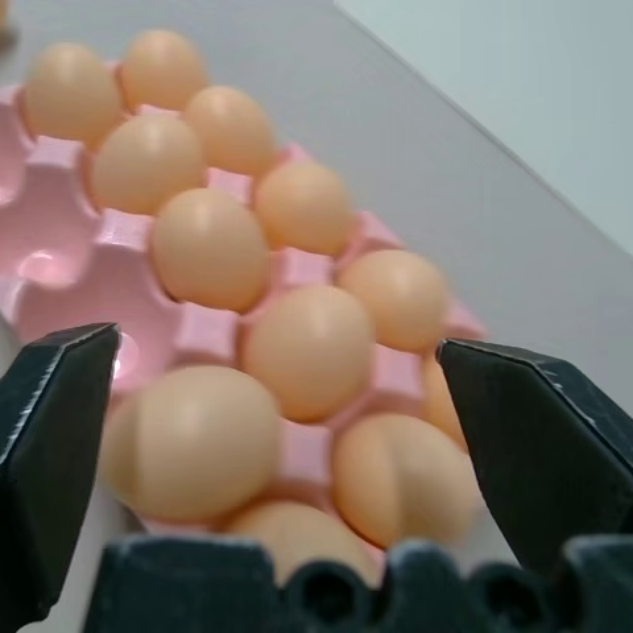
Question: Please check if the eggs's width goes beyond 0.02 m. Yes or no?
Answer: yes

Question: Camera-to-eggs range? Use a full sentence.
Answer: The distance between the camera and the eggs comes out to 0.165 m.

